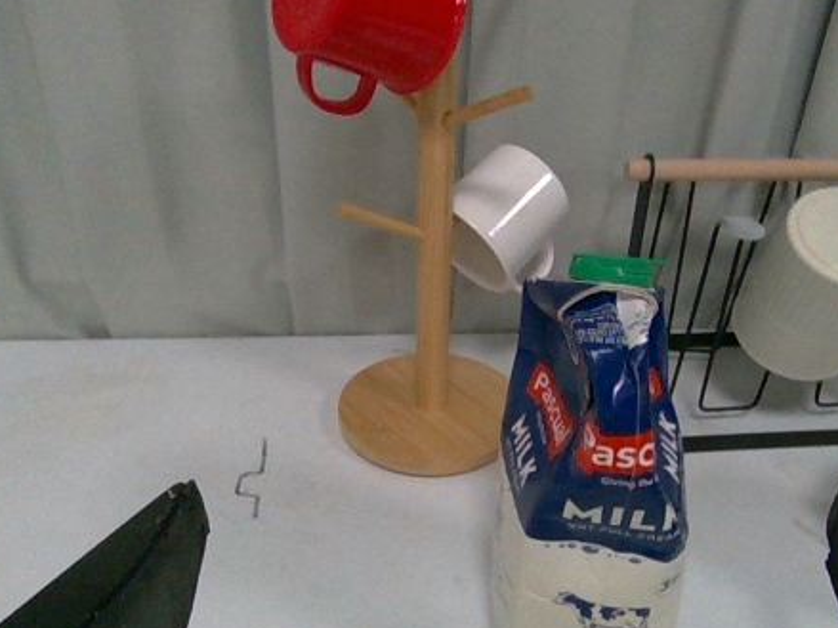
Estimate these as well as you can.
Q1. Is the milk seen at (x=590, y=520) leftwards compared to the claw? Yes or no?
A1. no

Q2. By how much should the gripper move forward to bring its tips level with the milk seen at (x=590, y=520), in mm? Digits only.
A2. 125

